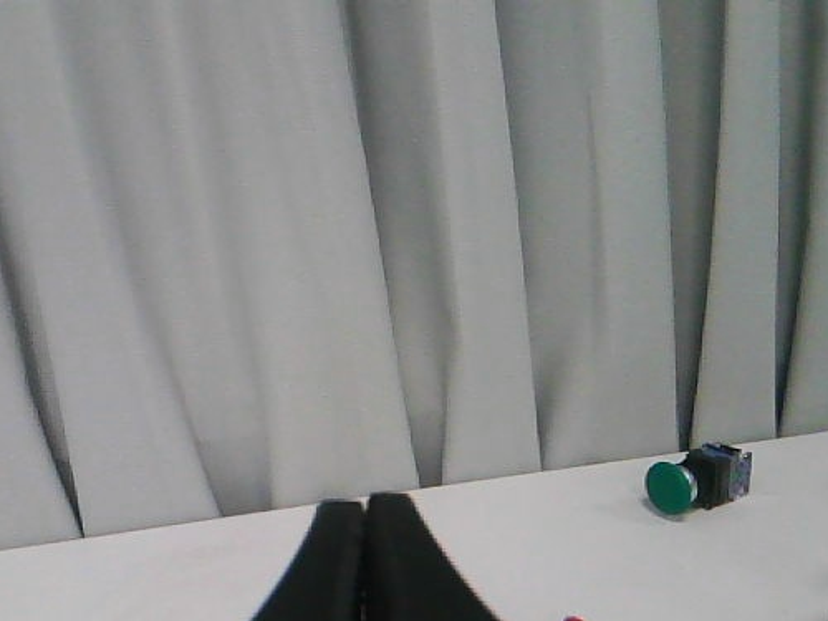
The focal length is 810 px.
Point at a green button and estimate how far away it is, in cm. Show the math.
Position in the image: (669, 481)
Opposite edges: (646, 488), (696, 488)
Apparent size = 696 - 646 = 50 px
Actual size ~ 3.4 cm
Distance = focal length * actual size / apparent size = 810 * 3.4 / 50 = 55.1 cm
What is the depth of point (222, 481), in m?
0.662
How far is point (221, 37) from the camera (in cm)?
54.9
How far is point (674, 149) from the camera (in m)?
0.616
